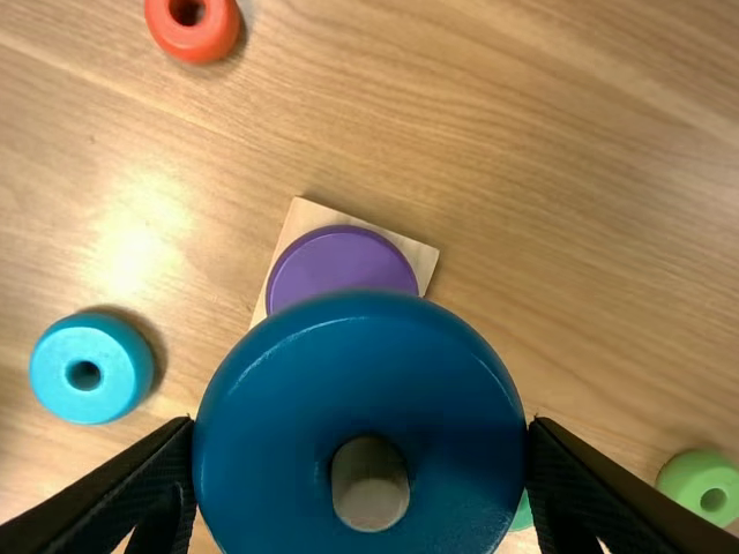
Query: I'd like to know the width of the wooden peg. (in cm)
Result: 1.3
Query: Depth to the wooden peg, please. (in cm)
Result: 7.5
